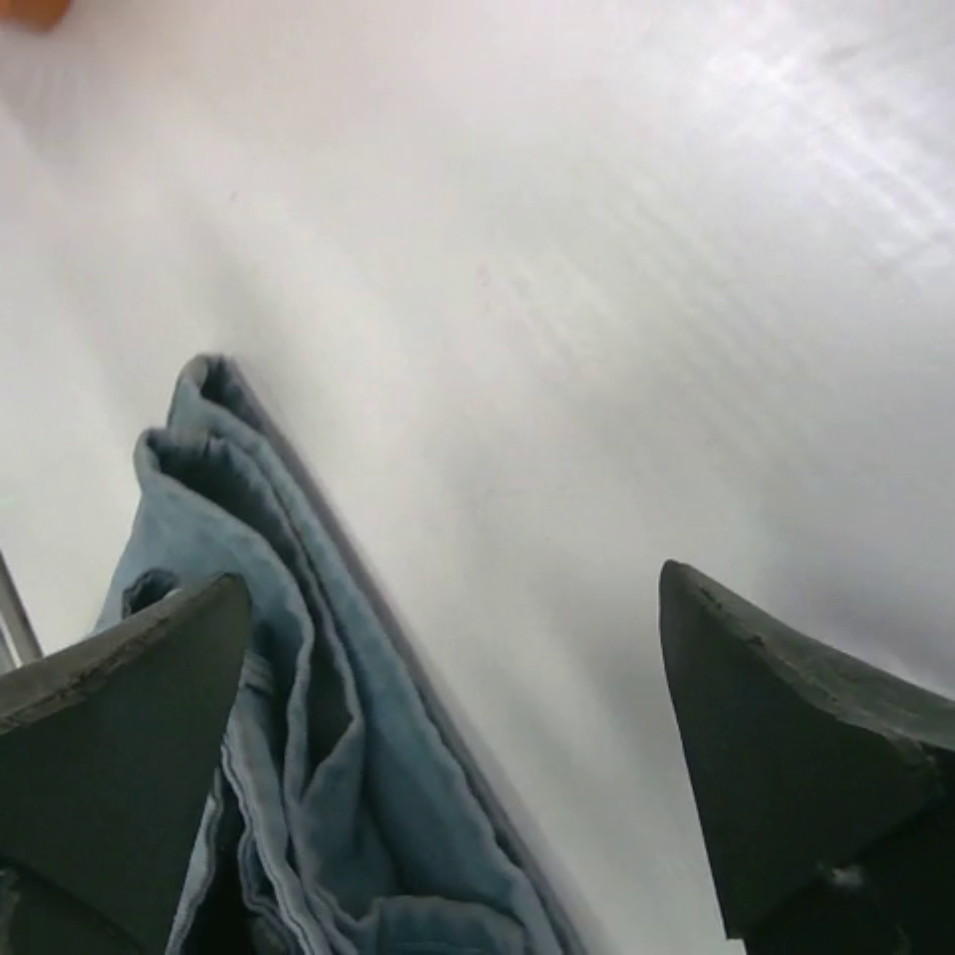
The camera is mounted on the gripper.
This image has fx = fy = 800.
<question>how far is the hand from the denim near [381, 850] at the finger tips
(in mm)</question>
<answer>118</answer>
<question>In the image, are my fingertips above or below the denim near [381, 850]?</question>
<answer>above</answer>
